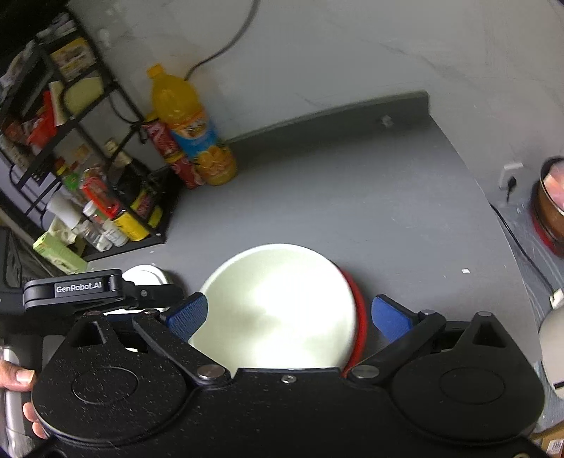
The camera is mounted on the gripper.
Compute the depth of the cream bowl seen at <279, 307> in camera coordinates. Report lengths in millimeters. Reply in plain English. 271 millimetres.
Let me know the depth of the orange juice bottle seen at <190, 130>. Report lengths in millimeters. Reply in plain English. The depth is 425 millimetres.
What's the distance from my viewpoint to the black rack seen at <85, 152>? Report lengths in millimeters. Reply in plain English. Roughly 364 millimetres.
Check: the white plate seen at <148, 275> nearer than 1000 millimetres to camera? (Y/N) Y.
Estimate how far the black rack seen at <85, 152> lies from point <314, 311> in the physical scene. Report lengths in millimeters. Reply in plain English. Around 481 millimetres.
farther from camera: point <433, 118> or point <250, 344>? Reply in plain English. Point <433, 118> is the farther one.
